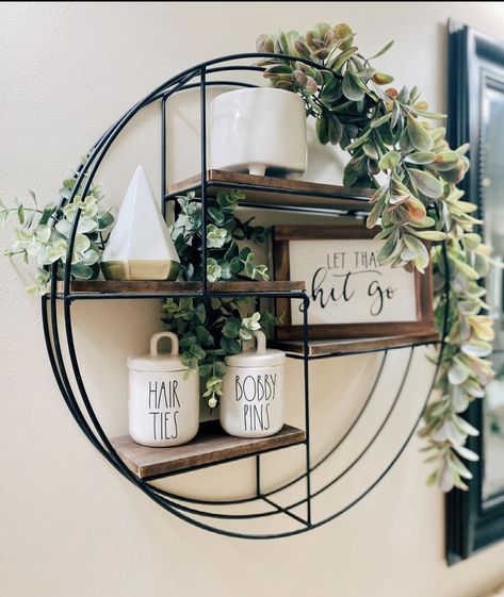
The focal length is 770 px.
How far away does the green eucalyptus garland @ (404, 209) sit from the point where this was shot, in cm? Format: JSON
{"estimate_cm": 104.4}
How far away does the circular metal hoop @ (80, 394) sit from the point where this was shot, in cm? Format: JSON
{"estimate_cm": 100.8}
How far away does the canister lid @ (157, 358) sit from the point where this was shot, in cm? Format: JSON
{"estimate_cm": 100.8}
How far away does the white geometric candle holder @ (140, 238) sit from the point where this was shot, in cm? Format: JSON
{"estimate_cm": 95.9}
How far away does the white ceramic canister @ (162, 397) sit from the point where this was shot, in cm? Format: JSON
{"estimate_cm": 98.7}
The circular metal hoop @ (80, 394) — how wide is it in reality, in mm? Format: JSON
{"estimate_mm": 587}
